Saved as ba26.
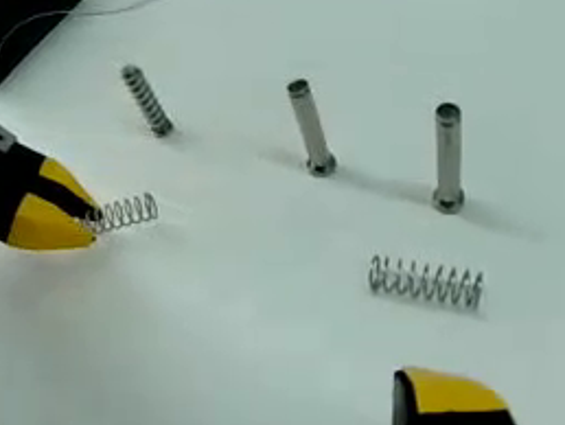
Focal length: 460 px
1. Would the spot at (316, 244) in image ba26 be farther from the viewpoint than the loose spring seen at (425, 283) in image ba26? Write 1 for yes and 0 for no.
1
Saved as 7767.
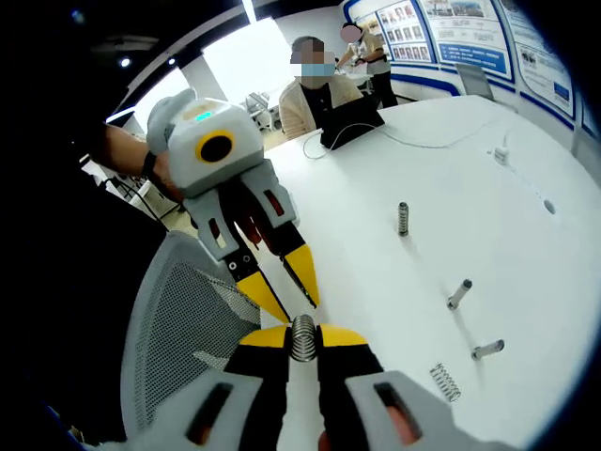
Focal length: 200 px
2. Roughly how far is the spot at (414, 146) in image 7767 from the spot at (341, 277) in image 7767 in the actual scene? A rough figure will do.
38 centimetres
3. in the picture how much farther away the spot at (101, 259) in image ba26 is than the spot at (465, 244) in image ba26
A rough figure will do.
5 centimetres
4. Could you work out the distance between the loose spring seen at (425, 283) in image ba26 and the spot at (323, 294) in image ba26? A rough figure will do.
5 centimetres
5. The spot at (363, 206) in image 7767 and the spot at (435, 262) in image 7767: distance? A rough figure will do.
16 centimetres
